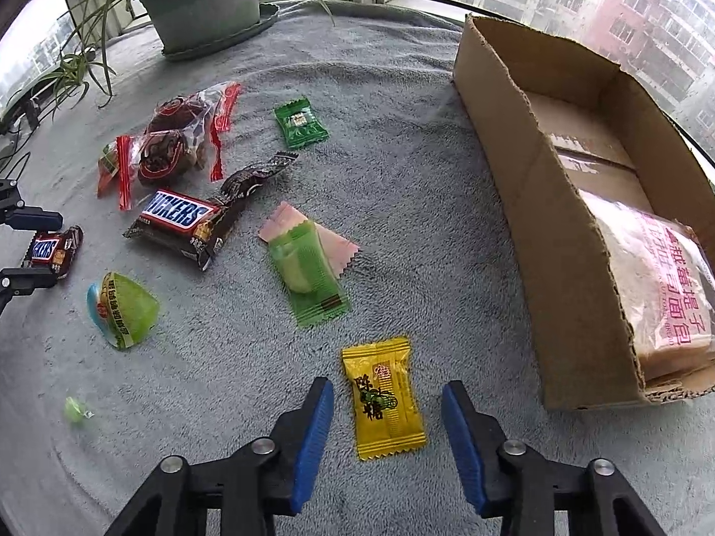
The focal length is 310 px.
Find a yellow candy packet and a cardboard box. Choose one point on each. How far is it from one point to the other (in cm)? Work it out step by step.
Yellow candy packet: at (386, 414), depth: about 11.6 cm
Cardboard box: at (561, 123), depth: about 18.8 cm
Gap across the image: about 23.5 cm
Depth gap = 18.8 - 11.6 = 7.2 cm
Straight-line distance = sqrt(gap across the image^2 + depth gap^2) = sqrt(23.5^2 + 7.2^2) = 24.6 cm
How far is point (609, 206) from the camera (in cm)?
12.0
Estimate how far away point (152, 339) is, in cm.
12.4
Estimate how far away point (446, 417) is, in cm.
11.4
